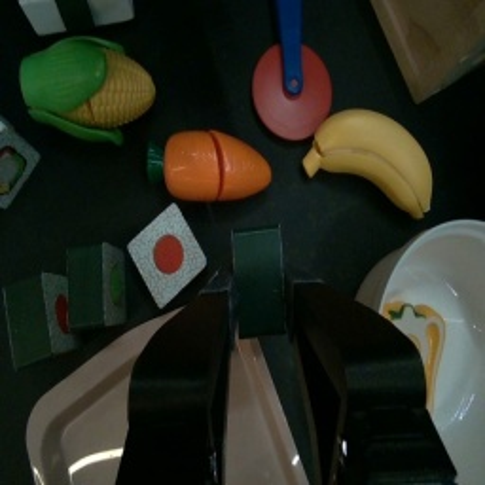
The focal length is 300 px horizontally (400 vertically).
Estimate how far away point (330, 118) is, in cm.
19.1
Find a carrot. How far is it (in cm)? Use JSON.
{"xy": [213, 165], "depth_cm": 17.2}
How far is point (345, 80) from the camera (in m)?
0.22
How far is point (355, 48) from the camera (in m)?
0.22
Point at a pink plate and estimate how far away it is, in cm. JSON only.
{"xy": [78, 421], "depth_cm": 17.7}
